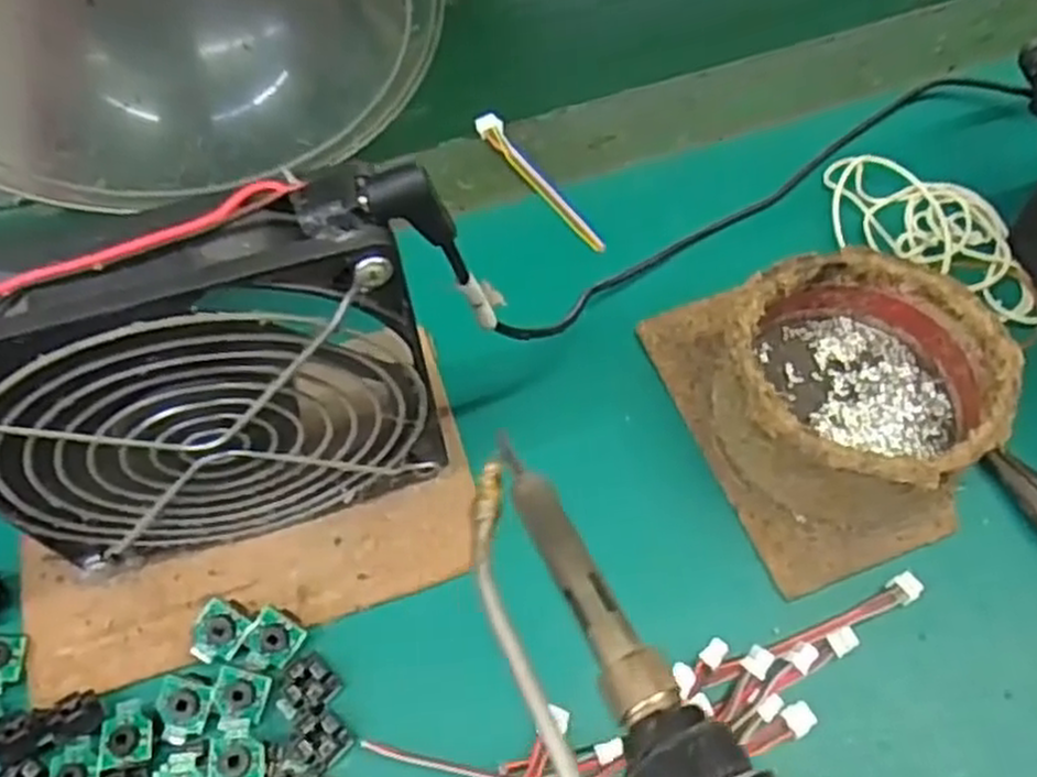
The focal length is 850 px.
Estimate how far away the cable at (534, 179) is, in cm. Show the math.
Opposite edges: (479, 117), (605, 246)
Real size ≈ 7.4 cm
Size in pixels = √((605 - 479)² + (246 - 117)²) = 180 px
Depth = focal length × real size / size in pixels = 850 × 7.4 / 180 = 34.9 cm
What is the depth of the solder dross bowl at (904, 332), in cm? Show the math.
Opposite edges: (732, 355), (1023, 355)
Real size ≈ 9.4 cm
Size in pixels = 1023 - 732 = 291 px
Depth = focal length × real size / size in pixels = 850 × 9.4 / 291 = 27.5 cm
